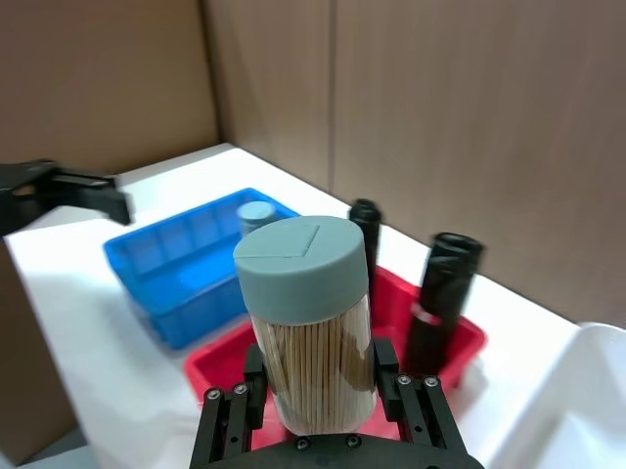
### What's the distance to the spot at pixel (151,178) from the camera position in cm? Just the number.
81.3

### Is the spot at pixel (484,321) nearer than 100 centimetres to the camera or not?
Yes.

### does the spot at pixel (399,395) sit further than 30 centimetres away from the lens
No.

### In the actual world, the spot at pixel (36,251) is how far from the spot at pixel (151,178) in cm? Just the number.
27.4

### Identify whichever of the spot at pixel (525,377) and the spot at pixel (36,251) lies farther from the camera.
spot at pixel (36,251)

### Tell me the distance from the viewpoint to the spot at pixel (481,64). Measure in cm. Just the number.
43.8

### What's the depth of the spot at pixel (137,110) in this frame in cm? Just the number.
80.8

